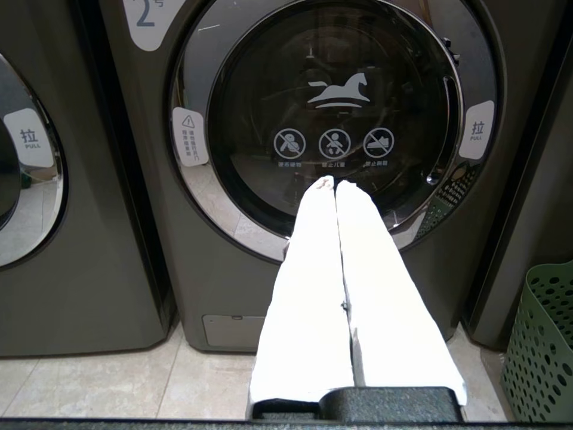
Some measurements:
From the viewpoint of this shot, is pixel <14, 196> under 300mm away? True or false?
false

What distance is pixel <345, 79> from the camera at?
597mm

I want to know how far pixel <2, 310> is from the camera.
860mm

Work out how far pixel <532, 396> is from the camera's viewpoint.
713mm

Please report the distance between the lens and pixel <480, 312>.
902mm

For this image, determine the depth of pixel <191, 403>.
863mm

